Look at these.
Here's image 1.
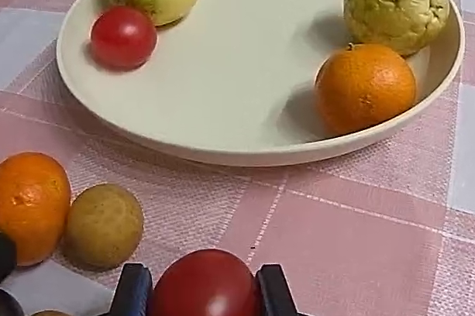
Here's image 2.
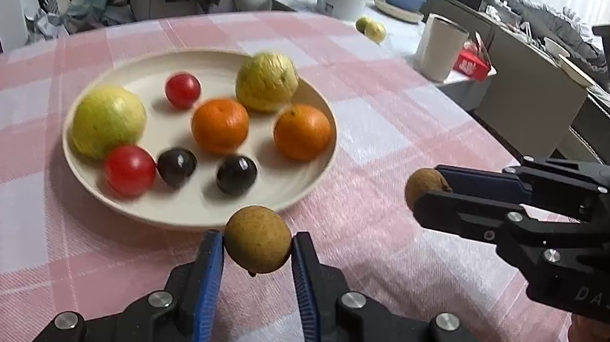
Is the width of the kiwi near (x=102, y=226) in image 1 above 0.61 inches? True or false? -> True
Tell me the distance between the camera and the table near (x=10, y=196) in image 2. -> About 6.7 inches
